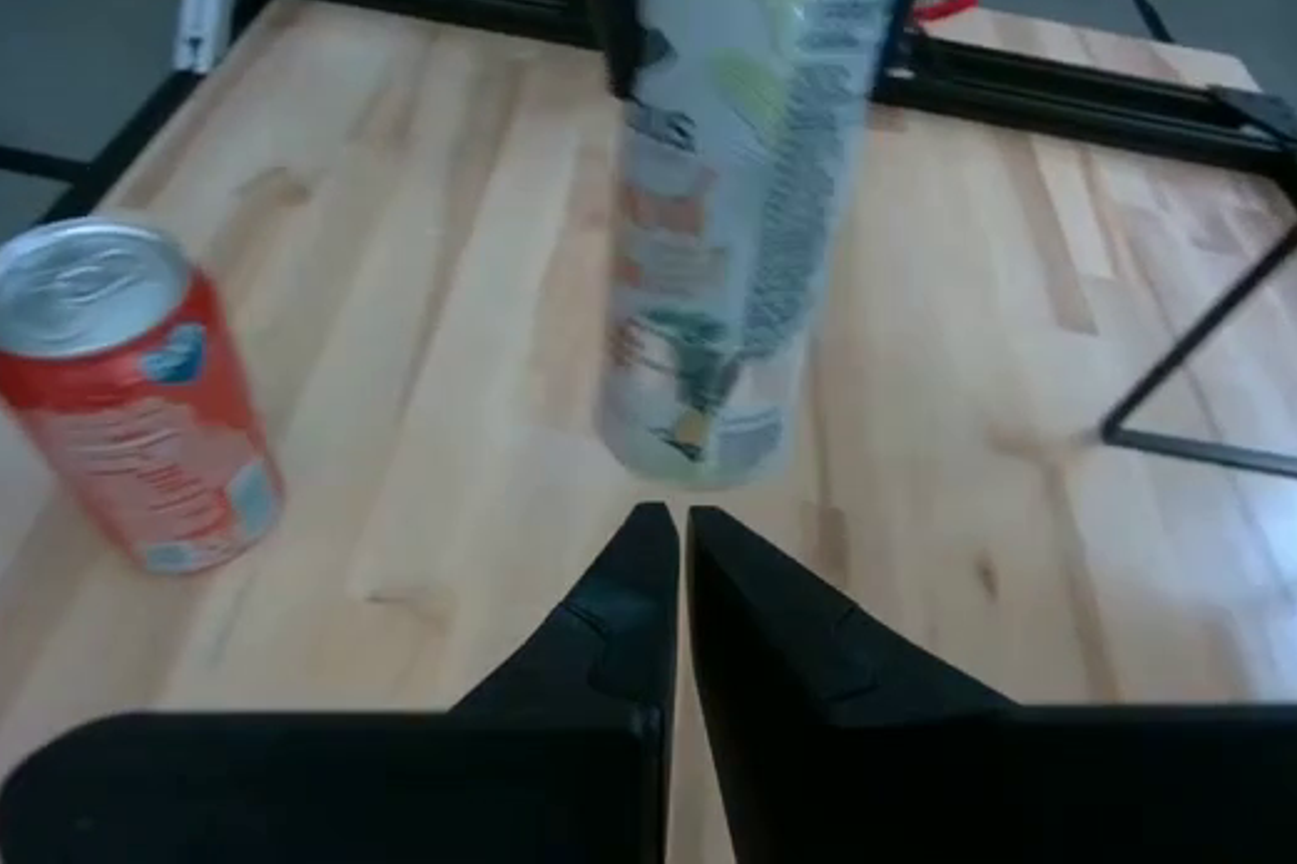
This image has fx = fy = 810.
width of the silver-and-red cola can at <103, 339>: 6.0 cm
approx. length of the silver-and-red cola can at <103, 339>: 12.4 cm
